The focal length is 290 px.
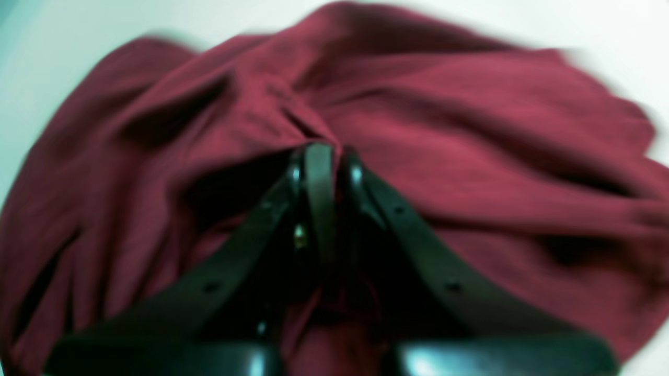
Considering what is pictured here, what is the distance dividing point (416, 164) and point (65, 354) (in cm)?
13.0

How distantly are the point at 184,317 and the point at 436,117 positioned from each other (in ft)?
0.452

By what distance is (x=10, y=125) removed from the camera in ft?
0.633

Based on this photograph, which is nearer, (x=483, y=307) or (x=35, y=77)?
(x=483, y=307)

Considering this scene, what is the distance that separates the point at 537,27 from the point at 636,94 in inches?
3.22

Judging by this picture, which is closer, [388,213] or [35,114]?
[388,213]

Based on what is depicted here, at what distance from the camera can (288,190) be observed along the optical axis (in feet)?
0.305

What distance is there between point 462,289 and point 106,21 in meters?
0.302

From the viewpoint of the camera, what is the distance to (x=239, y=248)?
0.229 ft

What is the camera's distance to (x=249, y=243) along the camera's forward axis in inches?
2.83

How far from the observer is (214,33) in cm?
21.6

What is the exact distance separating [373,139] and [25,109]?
0.244 m

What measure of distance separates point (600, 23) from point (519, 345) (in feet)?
0.964

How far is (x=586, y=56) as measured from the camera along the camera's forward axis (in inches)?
8.07

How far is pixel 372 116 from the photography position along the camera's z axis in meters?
0.148

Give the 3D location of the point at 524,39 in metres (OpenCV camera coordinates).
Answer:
(0.139, -0.109, 0.209)

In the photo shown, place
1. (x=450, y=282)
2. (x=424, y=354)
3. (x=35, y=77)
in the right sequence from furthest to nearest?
(x=35, y=77)
(x=450, y=282)
(x=424, y=354)

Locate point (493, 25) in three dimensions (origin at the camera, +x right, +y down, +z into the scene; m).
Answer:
(0.118, -0.121, 0.212)

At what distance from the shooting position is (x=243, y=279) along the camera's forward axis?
0.061 metres

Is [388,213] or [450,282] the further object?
[388,213]

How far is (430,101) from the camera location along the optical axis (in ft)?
0.481

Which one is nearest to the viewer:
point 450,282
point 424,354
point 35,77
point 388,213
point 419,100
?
point 424,354

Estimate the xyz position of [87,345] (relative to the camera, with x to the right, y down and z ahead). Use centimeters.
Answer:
(-3.5, 2.2, 3.9)
